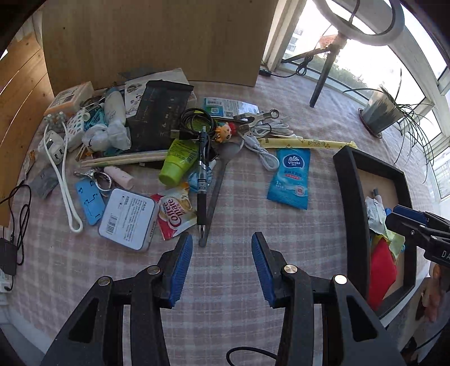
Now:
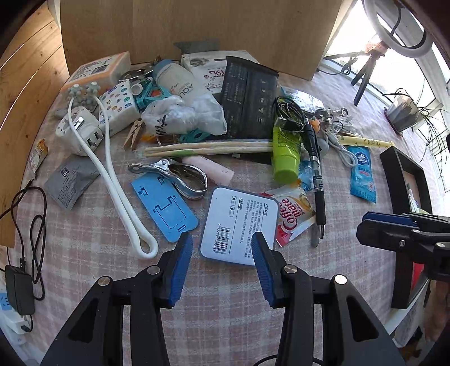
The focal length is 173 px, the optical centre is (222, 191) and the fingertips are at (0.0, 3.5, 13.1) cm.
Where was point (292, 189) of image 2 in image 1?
[178, 191]
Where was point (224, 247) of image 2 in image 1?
[112, 229]
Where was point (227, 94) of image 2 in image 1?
[137, 116]
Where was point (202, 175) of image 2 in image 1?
[109, 180]
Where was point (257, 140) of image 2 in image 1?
[157, 151]
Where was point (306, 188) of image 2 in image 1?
[194, 190]
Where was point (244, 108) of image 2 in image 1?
[150, 125]
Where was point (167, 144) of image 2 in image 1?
[97, 157]
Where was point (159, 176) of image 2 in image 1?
[91, 180]
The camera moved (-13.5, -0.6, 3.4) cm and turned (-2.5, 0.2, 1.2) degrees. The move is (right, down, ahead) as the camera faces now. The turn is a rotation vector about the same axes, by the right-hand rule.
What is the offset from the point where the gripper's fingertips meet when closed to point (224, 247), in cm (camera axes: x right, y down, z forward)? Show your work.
In image 1: (112, 229)
Lens distortion: too large to triangulate
Depth ≈ 14.2 cm
Right of the camera = (x − centre x) × depth ÷ focal length = (224 − 222) × 14.2 ÷ 173 = 0.2 cm
Down from the camera = (y − centre y) × depth ÷ focal length = (247 − 191) × 14.2 ÷ 173 = 4.6 cm
From the fingertips = (right, down, depth) − fingertips = (0.2, 4.6, 14.2) − (0.0, 3.5, 13.1) = (0.2, 1.1, 1.1) cm
Would the fingertips close on that exact spot? maybe
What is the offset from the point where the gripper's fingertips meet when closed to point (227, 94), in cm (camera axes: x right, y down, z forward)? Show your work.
In image 1: (137, 116)
Lens distortion: too large to triangulate
Depth ≈ 17.9 cm
Right of the camera ≈ 0.6 cm
Down from the camera ≈ -11.3 cm
From the fingertips = (right, down, depth) − fingertips = (0.6, -11.3, 17.9) − (0.0, 3.5, 13.1) = (0.6, -14.8, 4.8) cm
Would the fingertips close on that exact spot? no
